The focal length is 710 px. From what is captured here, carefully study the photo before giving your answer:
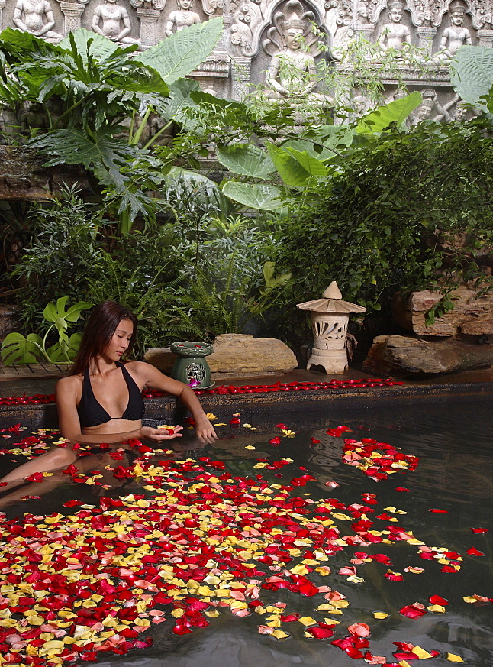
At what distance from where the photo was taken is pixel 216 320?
688cm

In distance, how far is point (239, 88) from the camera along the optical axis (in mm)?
10276

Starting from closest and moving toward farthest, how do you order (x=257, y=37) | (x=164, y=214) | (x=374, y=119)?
(x=374, y=119)
(x=164, y=214)
(x=257, y=37)

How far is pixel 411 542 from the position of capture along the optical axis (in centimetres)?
322

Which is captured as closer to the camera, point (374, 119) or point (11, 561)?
point (11, 561)

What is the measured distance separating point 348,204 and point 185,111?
8.17ft

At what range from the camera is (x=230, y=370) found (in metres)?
6.02

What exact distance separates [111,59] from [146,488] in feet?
17.4

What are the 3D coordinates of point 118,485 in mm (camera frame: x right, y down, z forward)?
(-681, 808, 3788)

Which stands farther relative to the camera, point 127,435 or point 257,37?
point 257,37

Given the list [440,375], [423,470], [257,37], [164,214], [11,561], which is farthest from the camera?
[257,37]

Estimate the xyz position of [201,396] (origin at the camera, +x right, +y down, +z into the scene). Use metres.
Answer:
(-0.33, 0.46, 5.21)

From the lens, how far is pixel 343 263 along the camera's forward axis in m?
6.59

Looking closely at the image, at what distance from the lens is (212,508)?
3446 millimetres

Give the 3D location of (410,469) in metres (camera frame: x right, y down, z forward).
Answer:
(0.97, 0.81, 4.24)

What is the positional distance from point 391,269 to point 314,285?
73 centimetres

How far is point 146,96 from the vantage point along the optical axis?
9.06 meters

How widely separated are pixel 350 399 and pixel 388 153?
230 cm

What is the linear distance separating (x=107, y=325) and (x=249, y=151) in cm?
484

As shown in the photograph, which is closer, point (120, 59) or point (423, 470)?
point (423, 470)

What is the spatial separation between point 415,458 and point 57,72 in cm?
550

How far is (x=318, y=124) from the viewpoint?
30.1ft

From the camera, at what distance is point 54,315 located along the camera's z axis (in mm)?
6435
